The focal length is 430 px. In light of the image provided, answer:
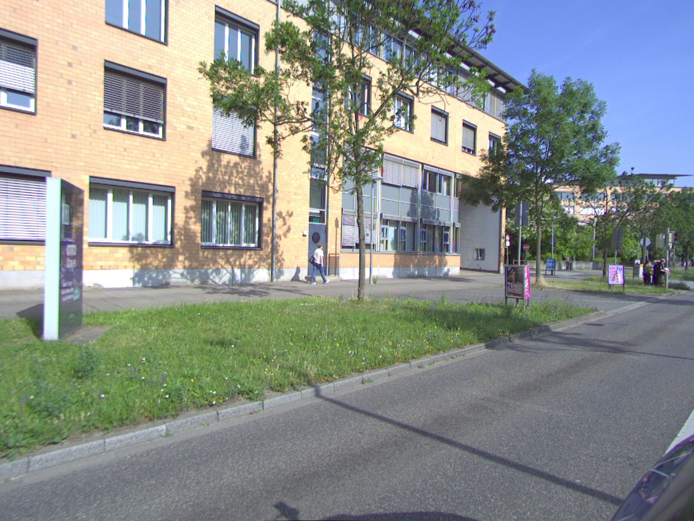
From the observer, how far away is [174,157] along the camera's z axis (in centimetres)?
1454

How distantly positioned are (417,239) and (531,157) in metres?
8.10

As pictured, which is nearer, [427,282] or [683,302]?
[683,302]

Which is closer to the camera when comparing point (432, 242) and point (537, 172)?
point (537, 172)

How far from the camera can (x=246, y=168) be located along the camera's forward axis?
16677 millimetres

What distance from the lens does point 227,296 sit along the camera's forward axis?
12217 mm

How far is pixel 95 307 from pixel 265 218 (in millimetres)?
8952

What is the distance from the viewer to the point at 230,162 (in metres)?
16.2

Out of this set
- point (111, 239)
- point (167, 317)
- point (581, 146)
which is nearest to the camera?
point (167, 317)

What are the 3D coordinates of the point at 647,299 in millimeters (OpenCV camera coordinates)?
(11688, 1453, 17700)

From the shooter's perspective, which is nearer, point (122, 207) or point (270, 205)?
point (122, 207)

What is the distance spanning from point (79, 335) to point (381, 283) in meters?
13.5

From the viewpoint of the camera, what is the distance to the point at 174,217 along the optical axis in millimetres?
14635

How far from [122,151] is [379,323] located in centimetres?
1016

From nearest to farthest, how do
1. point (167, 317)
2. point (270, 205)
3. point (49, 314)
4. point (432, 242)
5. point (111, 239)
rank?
point (49, 314) < point (167, 317) < point (111, 239) < point (270, 205) < point (432, 242)

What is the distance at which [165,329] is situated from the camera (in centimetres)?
718

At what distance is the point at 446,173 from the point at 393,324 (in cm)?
2162

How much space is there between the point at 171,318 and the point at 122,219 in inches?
297

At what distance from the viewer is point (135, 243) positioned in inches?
546

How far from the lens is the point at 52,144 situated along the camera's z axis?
468 inches

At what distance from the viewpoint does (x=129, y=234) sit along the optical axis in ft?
45.5

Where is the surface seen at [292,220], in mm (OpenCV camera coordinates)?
(-2348, -1659, 18475)

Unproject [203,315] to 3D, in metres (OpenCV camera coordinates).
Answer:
(-2.91, 1.08, 8.53)
